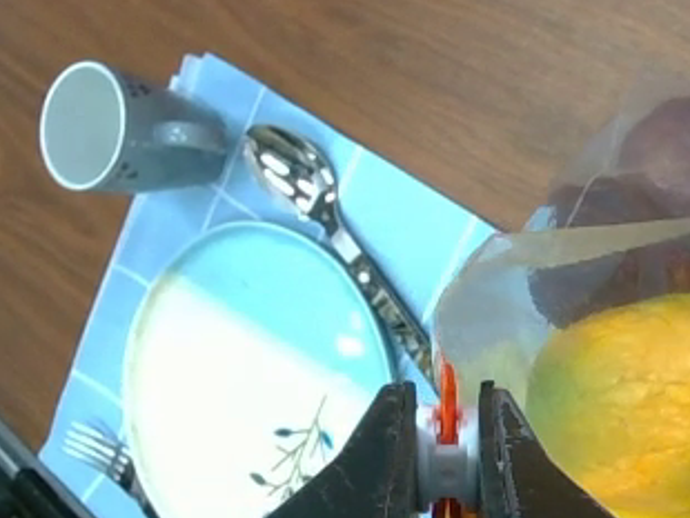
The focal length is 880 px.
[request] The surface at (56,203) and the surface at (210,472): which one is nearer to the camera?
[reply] the surface at (210,472)
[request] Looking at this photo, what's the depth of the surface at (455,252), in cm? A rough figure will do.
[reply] around 45 centimeters
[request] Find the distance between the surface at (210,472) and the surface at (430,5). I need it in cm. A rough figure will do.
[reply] around 30 centimeters
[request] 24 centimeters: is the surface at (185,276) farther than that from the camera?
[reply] yes
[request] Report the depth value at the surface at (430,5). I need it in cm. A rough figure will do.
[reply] around 46 centimeters
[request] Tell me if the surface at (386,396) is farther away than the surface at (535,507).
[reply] yes
